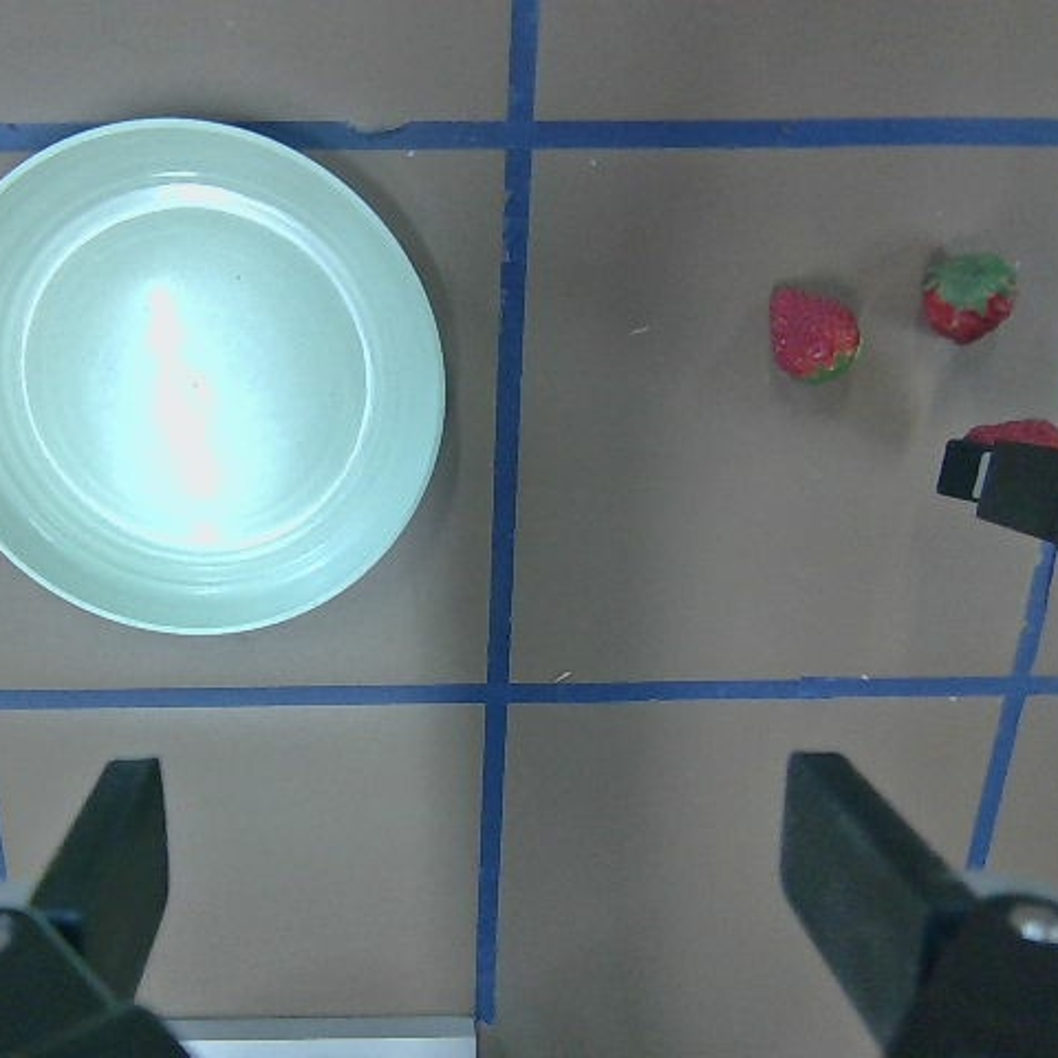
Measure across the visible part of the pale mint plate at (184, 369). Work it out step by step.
Actual span ≈ 19.6 cm
Opposite edges: (5, 554), (360, 198)
Span in the image = √((360 - 5)² + (554 - 198)²) = 503 px
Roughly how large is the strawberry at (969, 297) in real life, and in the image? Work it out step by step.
Actual span ≈ 3.2 cm
Opposite edges: (969, 256), (969, 342)
Span in the image = 342 - 256 = 86 px
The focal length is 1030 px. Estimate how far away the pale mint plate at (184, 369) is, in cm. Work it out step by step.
Distance = focal length · actual span / span in the image = 1030 · 19.6 / 503 = 40.1 cm
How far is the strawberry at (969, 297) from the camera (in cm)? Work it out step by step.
Distance = focal length · actual span / span in the image = 1030 · 3.2 / 86 = 38.3 cm
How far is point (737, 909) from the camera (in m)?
0.514
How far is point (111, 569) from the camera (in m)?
0.425
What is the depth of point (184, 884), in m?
0.503
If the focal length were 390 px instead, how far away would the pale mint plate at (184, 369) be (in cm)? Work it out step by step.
Distance = focal length · actual span / span in the image = 390 · 19.6 / 503 = 15.2 cm
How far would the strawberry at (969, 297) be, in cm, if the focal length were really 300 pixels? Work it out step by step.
Distance = focal length · actual span / span in the image = 300 · 3.2 / 86 = 11.2 cm
